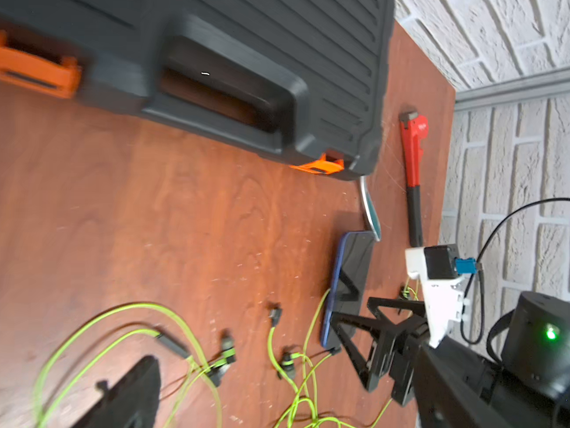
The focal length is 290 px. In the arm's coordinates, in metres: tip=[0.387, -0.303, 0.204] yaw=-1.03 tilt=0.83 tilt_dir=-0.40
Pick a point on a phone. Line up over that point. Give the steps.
Phone: pixel (357, 242)
Where the gripper would land: (132, 258)
Offset right in the picture ~ 0.268 m
Offset up in the picture ~ -0.016 m (measured in the arm's xy plane; from this camera angle, the point appears above the landing spot)
Picture right, in the arm's axes = (cos(yaw), sin(yaw)) = (cos(-1.03), sin(-1.03)) = (0.515, -0.857)
Picture up, in the arm's axes = (-sin(yaw), cos(yaw)) = (0.857, 0.515)
Move = offset right * picture right + offset up * picture up = 0.268 * (0.515, -0.857) + (-0.016) * (0.857, 0.515) = (0.124, -0.238) m
New position = tip + move = (0.387, -0.303) + (0.124, -0.238) = (0.511, -0.541) m
Distance to move = sqrt(0.124**2 + (-0.238)**2) = 0.268 m
Lined up to begin with (within 0.02 m)? 0.268 >= 0.02, so no
